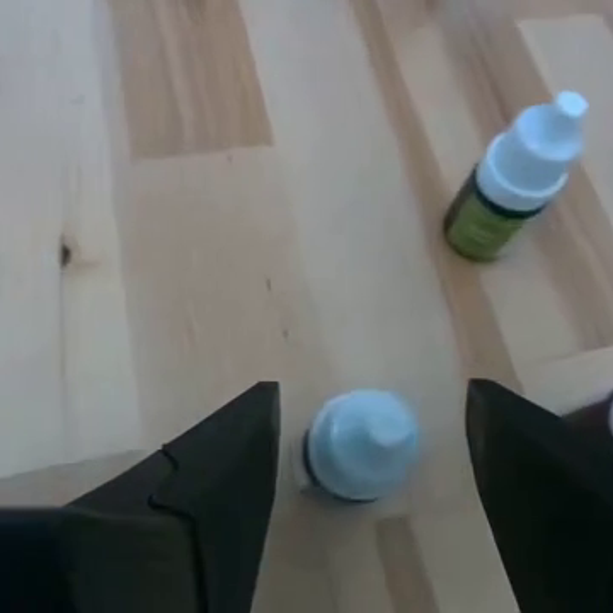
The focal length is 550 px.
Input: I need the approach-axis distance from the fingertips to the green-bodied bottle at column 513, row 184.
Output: 0.9 in
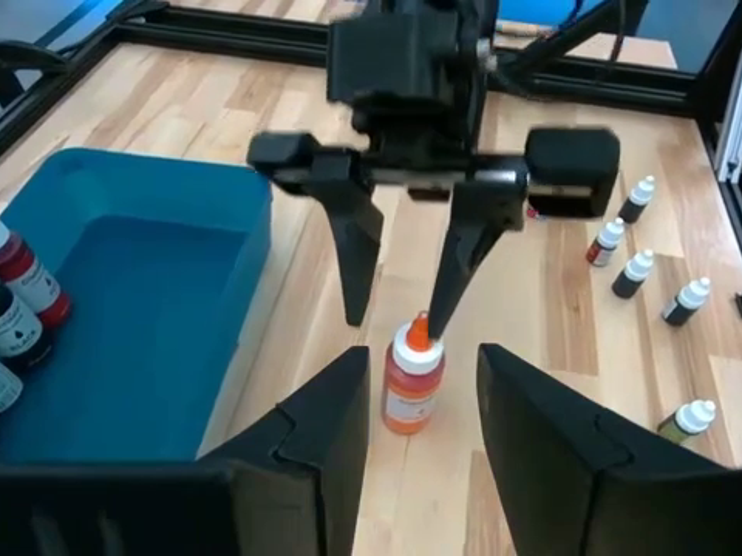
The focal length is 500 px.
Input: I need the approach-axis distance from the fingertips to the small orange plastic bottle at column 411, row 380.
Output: 5.5 in
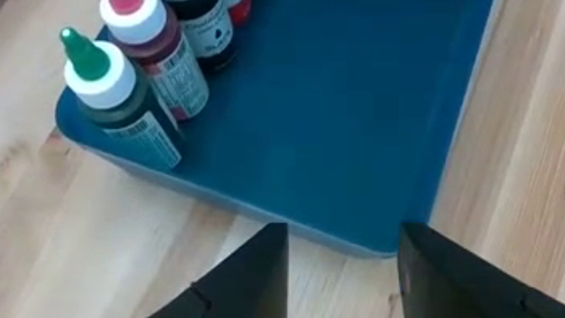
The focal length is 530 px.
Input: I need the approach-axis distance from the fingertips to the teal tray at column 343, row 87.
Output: 8.8 in
